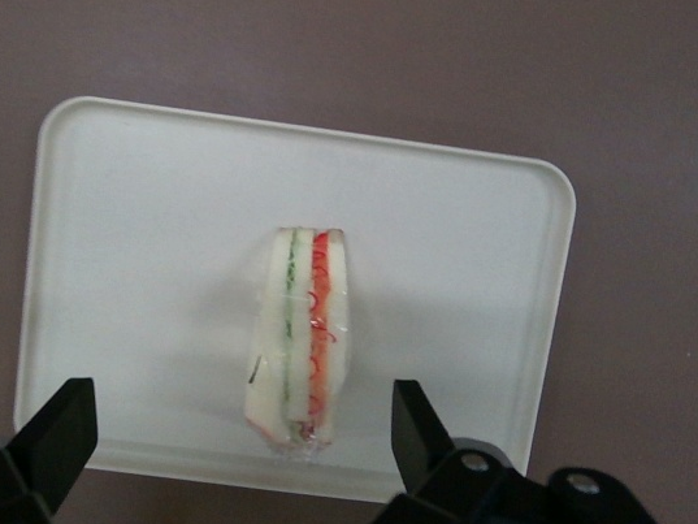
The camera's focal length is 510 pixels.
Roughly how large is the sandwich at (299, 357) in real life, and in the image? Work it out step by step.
Real size ≈ 14.3 cm
Edges: (286, 450), (317, 232)
Size in pixels = √((317 − 286)² + (450 − 232)²) = 220 px
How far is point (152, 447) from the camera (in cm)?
37.4
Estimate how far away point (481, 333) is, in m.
0.37
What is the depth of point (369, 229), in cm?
36.3
